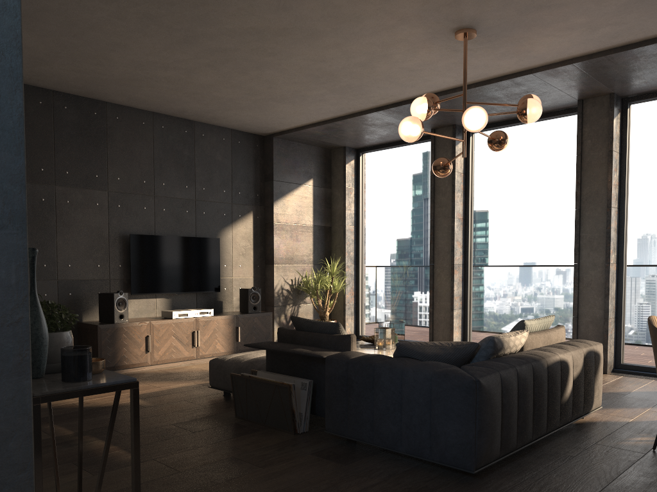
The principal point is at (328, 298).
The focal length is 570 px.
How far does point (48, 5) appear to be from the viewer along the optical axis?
4108 millimetres

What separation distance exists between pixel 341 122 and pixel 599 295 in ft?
12.2

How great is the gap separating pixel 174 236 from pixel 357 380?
4329 millimetres

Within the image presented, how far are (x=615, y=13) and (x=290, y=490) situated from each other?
4.11 m

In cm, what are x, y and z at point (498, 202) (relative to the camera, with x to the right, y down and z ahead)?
(218, -123, 726)

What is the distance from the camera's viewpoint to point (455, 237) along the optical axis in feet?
24.3

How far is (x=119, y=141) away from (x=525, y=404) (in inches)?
214

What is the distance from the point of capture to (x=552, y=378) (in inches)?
143

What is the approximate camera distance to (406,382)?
326 centimetres

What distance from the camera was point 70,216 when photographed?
6.23m

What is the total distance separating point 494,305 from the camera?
7.35 metres

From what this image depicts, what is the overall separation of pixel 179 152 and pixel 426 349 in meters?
4.95

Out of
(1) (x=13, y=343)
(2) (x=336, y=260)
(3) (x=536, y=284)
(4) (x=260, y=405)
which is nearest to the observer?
(1) (x=13, y=343)

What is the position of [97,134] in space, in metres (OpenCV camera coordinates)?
(-2.61, -1.86, 6.42)

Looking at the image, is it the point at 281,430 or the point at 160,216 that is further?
the point at 160,216

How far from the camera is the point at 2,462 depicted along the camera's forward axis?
1.35m

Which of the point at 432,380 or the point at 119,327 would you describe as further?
the point at 119,327

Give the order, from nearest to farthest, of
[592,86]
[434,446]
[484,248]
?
[434,446], [592,86], [484,248]

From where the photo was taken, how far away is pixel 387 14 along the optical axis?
4.25 metres

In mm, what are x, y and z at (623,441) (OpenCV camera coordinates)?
(1961, 954, 3769)

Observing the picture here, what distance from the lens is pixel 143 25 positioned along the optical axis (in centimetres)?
444

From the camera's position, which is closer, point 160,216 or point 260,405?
point 260,405

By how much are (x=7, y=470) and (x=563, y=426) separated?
346cm
